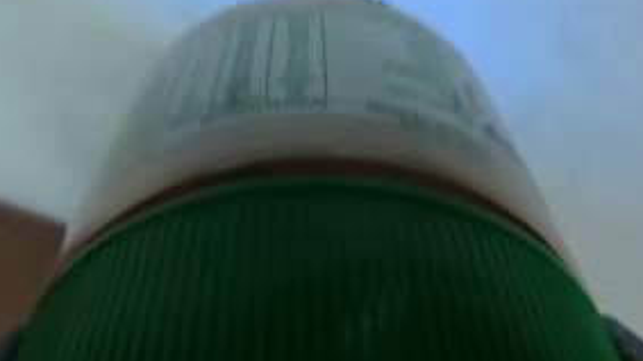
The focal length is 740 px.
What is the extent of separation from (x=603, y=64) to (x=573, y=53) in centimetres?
1.2

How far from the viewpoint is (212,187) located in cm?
7.0

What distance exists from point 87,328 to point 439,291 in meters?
0.03

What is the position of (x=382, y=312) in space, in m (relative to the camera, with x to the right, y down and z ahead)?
(0.005, 0.010, 0.059)

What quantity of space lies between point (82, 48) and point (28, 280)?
0.11 metres

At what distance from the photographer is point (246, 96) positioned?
8.2cm

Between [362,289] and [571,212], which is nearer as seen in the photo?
[362,289]

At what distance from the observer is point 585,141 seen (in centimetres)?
29.0

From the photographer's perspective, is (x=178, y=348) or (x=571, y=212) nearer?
(x=178, y=348)

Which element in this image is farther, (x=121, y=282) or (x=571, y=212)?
(x=571, y=212)

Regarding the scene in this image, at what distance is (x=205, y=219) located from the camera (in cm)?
6.7

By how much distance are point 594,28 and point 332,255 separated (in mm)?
222

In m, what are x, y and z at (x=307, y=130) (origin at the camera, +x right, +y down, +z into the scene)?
(-0.001, -0.005, 0.076)

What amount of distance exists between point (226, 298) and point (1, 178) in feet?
1.01

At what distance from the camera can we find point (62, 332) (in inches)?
2.65

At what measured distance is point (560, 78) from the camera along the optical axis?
0.27m

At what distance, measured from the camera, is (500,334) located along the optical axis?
6.2cm

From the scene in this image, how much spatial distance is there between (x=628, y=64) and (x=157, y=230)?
0.779ft

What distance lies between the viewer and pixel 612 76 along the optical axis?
10.56 inches

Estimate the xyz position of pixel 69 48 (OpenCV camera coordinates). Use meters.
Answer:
(-0.098, -0.051, 0.282)

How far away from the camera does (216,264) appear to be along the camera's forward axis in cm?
6.3
